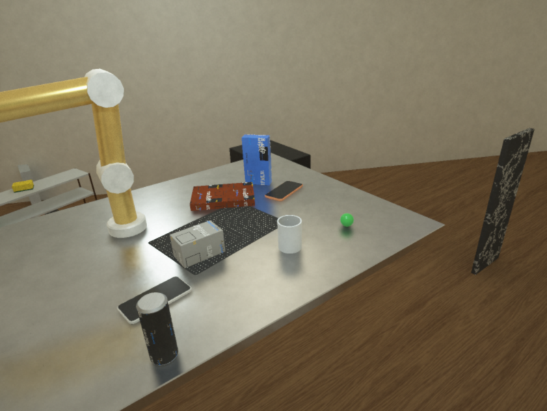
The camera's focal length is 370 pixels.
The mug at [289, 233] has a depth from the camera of 3.2 ft.
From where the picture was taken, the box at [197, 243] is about 3.2 ft away.
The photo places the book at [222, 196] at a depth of 4.2 ft.
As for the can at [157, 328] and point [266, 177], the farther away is point [266, 177].
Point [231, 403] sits 5.3 ft from the camera.
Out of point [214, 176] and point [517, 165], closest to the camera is point [214, 176].
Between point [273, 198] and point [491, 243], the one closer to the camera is point [273, 198].
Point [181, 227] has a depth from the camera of 3.8 ft.
